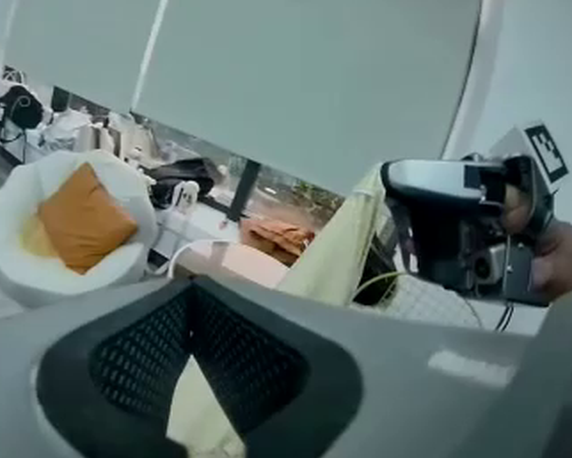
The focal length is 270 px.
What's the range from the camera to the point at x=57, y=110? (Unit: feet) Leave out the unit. 4.6
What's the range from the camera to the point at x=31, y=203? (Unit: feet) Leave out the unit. 3.2
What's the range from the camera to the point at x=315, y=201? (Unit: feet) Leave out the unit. 6.1
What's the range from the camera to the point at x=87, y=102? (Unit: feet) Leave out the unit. 4.5
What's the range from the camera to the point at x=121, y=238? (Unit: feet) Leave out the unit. 3.5
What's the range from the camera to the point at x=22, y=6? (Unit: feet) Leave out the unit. 3.3
